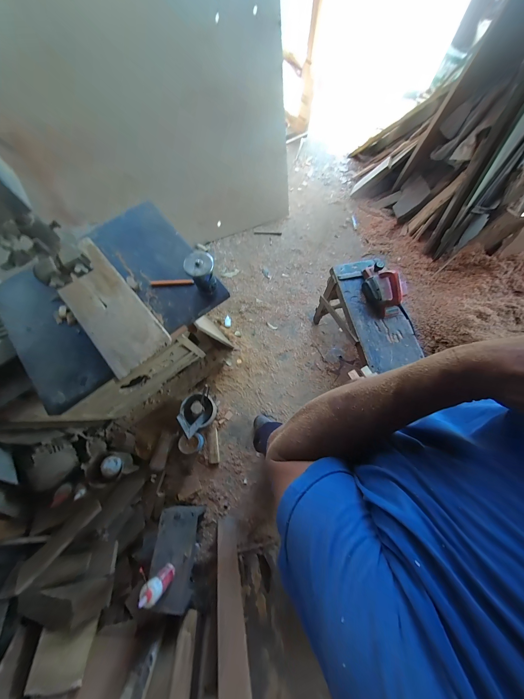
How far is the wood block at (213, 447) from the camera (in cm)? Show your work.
Endpoints: (213, 425), (214, 465)
Physical size ≈ 24.1 cm
Apparent size = sqrt((214 - 213)^2 + (465 - 425)^2) = 40 px
Focal length ≈ 230 px
Distance = focal length * physical size / apparent size = 230 * 24.1 / 40 = 138.6 cm
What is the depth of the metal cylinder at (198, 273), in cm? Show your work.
Endpoints: (203, 250), (203, 290)
Physical size ≈ 11.5 cm
Apparent size = 290 - 250 = 40 px
Distance = focal length * physical size / apparent size = 230 * 11.5 / 40 = 66.1 cm
